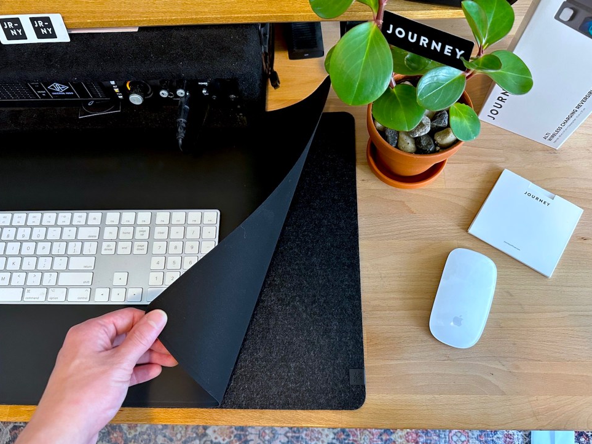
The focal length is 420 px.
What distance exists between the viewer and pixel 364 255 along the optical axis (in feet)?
1.93

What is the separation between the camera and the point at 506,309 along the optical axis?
0.55 m

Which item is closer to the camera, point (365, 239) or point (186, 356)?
point (186, 356)

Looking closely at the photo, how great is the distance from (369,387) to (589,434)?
90 cm

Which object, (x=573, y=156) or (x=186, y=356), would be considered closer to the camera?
(x=186, y=356)

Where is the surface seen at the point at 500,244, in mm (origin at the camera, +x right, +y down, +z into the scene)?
(279, 31, 574)

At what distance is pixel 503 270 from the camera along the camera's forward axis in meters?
0.57

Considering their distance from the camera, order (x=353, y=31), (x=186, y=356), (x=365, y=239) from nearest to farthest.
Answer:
(x=353, y=31)
(x=186, y=356)
(x=365, y=239)

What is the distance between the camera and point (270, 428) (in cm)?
111

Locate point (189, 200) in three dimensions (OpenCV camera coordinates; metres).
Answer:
(-0.15, -0.03, 0.61)

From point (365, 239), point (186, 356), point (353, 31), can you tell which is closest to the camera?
point (353, 31)

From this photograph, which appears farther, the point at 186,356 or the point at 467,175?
the point at 467,175

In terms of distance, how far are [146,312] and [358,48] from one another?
1.21 feet

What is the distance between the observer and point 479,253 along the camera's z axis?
572mm

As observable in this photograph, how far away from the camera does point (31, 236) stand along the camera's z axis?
1.95 feet

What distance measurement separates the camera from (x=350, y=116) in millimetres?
665

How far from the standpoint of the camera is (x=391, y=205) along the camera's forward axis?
612 millimetres

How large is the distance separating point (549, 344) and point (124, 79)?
0.64 metres

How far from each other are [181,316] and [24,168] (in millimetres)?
366

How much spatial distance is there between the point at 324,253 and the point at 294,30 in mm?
359

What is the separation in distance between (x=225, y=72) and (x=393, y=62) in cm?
22

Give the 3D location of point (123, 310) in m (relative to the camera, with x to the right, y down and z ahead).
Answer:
(-0.21, 0.11, 0.52)

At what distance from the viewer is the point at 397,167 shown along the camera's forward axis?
0.58 m
